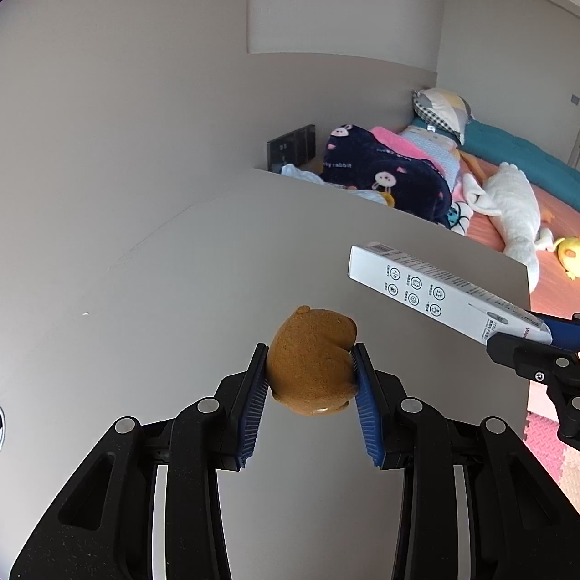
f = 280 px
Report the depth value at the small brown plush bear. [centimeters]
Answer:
Roughly 9.7 centimetres.
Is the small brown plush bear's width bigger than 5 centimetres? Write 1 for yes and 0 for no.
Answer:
0
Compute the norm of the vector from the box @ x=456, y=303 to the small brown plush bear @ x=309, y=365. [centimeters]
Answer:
It comes to 9.8 centimetres.
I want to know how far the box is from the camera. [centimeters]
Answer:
The camera is 14.5 centimetres from the box.
